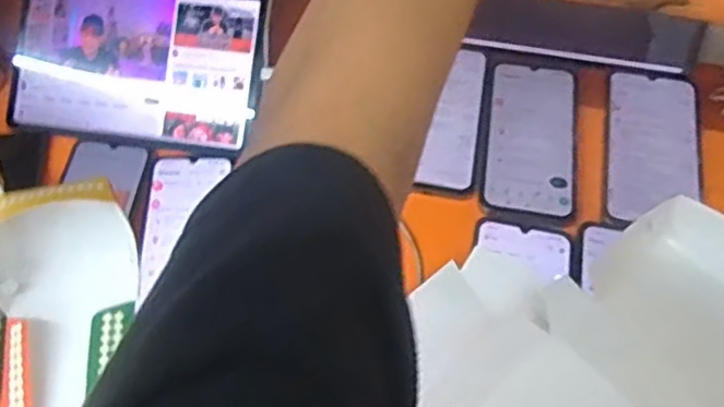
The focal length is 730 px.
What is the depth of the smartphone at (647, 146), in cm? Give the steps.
Edges: (631, 72), (631, 221)
Physical span parallel to the image plane ≈ 13.4 cm
Apparent span = 221 − 72 = 149 px
Depth = focal length × physical span / apparent span = 730 × 13.4 / 149 = 65.7 cm
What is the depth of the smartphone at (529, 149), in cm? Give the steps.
Edges: (542, 67), (528, 212)
Physical span parallel to the image plane ≈ 13.6 cm
Apparent span = √((542 − 528)² + (212 − 67)²) = 146 px
Depth = focal length × physical span / apparent span = 730 × 13.6 / 146 = 68.0 cm
